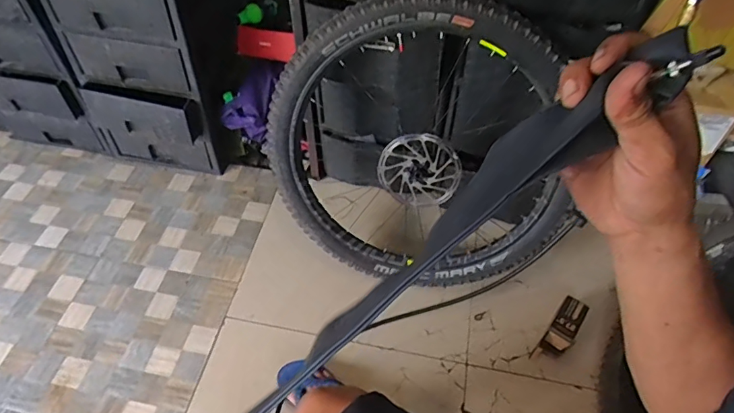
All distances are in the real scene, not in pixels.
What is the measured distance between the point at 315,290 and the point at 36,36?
3.102 feet

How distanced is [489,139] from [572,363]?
1.809ft

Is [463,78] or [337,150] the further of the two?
[337,150]

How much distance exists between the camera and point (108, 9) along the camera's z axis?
111.6 cm

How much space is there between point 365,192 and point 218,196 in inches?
17.51

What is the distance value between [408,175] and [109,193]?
0.94 meters

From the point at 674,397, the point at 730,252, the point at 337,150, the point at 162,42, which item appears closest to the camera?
the point at 674,397

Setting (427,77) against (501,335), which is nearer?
(427,77)

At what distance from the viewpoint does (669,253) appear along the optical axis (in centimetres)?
32.4

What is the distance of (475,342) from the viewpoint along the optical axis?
1144 millimetres

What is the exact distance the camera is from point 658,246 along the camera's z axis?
324 millimetres

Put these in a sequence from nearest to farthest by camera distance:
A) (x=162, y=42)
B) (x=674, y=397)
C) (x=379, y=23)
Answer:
(x=674, y=397) → (x=379, y=23) → (x=162, y=42)

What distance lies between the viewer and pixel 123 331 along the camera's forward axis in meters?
1.16

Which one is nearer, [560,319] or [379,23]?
[379,23]

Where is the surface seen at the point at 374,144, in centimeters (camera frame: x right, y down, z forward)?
(1.9, -16.7, 128.5)

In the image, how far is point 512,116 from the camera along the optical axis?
105.9cm

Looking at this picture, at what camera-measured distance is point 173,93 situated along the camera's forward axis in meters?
1.25

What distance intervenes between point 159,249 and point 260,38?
2.132ft

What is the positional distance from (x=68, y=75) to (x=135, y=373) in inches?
31.39

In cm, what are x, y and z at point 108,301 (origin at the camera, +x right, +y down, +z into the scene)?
(-64.8, 23.9, 119.8)

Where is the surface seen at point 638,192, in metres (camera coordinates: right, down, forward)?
(0.166, -0.008, 0.293)

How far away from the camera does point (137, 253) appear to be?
1.27 m

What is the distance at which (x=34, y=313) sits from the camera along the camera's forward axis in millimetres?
1175
